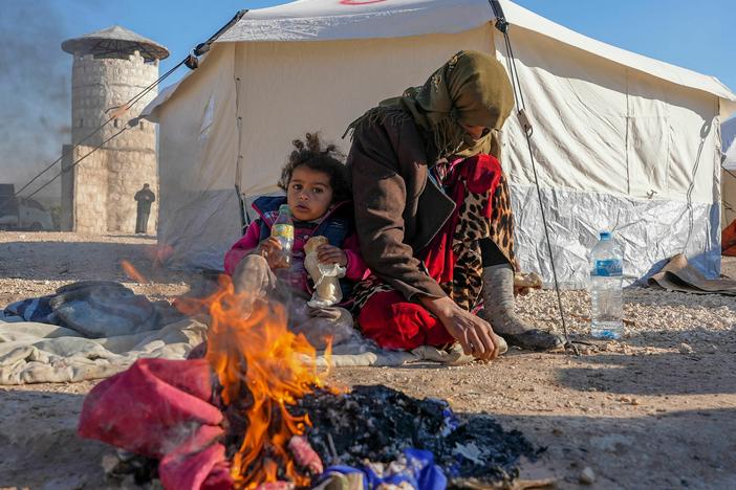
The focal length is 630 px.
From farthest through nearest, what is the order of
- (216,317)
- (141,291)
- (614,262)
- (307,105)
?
(307,105), (141,291), (614,262), (216,317)

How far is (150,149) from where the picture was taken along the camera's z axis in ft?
66.5

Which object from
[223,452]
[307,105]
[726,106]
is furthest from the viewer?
[726,106]

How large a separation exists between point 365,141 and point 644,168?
4.94 m

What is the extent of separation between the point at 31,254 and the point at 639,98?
7.22 meters

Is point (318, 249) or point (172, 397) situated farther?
point (318, 249)

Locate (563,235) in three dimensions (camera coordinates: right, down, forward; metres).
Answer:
(1.84, -0.09, 5.92)

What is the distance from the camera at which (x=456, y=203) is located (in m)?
2.75

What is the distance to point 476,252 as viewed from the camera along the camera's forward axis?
2.80m

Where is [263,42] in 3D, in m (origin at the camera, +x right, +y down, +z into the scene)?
(-0.98, -1.91, 5.92)

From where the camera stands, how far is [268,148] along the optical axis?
6.03 m

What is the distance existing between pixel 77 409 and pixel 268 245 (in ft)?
3.17

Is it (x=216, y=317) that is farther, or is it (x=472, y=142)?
(x=472, y=142)

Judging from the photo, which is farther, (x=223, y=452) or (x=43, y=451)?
(x=43, y=451)

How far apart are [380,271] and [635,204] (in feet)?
15.8

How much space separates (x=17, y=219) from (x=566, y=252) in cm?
1807

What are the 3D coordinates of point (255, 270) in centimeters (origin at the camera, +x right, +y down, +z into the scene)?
(-42, 10, 237)

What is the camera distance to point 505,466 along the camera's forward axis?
137 cm

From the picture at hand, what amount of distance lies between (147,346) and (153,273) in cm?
429

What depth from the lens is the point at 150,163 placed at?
20.3m

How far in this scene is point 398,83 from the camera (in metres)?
5.66

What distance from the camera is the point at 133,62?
20688 mm

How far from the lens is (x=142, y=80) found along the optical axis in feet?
69.0
